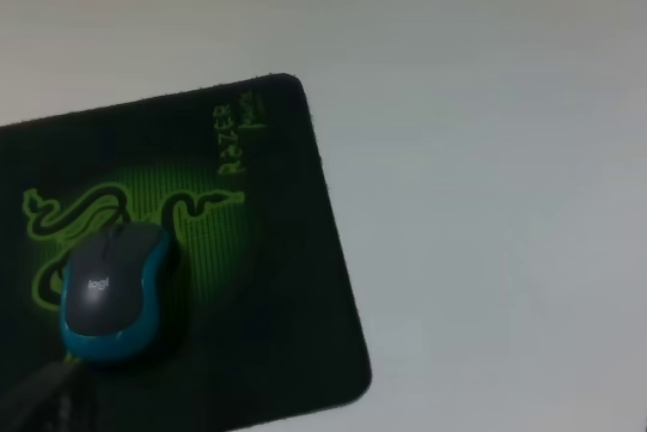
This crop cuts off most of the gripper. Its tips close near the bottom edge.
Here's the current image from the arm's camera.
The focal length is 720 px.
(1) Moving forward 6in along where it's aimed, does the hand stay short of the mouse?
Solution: yes
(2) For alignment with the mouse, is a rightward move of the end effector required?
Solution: no
